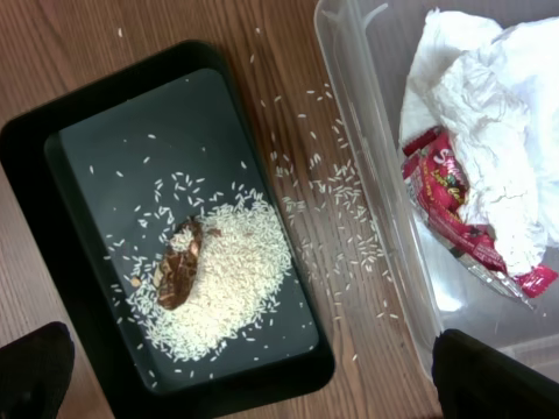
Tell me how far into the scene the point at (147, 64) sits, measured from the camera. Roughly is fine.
26 centimetres.
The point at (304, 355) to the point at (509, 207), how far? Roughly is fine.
19 centimetres.
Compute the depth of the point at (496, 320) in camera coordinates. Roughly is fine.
31 centimetres.
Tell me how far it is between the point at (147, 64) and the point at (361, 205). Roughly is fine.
19 centimetres.
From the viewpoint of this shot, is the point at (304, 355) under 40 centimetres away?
Yes.
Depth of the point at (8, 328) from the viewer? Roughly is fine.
33 centimetres.
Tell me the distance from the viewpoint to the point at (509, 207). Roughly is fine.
25 centimetres.
